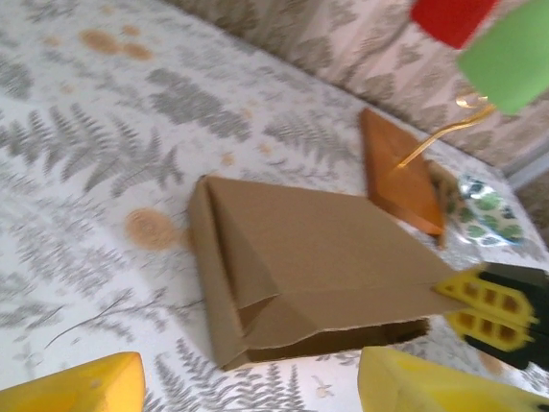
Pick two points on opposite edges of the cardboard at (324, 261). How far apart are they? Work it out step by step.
True span ≈ 14.2 cm
Edges: (313, 191), (339, 351)
Span in pixels = sqrt((339 - 313)^2 + (351 - 191)^2) = 162 px
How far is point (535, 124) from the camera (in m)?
0.741
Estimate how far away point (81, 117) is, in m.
0.330
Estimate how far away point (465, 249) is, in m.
0.543
